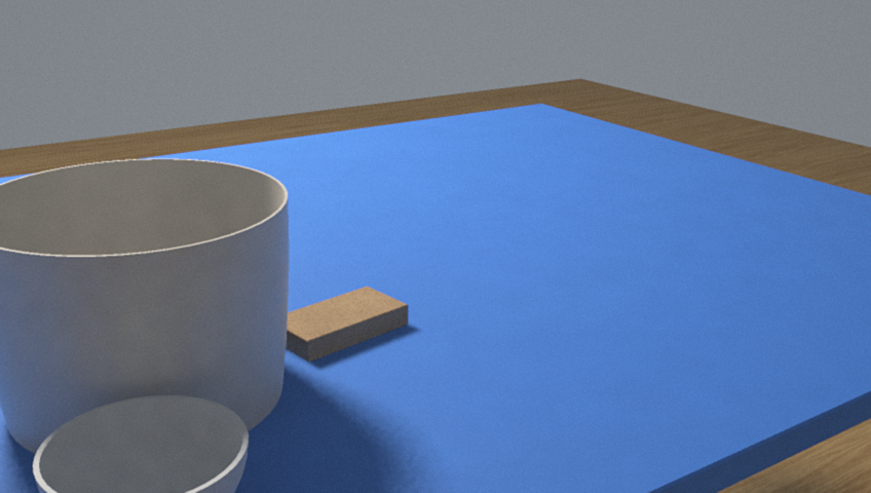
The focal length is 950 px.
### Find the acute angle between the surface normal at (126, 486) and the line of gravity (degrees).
49 degrees

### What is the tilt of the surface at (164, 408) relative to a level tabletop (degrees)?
82 degrees

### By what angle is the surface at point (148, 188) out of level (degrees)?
89 degrees

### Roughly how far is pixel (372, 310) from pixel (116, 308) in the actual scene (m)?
0.309 meters

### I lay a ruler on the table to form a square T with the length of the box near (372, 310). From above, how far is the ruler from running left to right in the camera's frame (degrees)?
46 degrees

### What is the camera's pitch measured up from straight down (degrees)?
69 degrees

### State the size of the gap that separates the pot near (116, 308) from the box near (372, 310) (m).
0.018 meters

